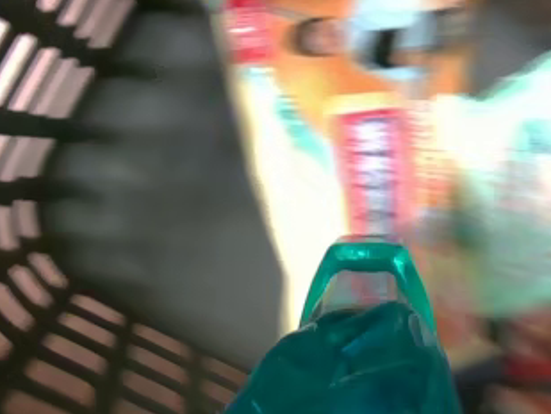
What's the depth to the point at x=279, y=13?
I'd estimate 25.0 cm.
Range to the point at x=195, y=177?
It's 30.0 cm away.
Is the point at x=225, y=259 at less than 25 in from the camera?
yes
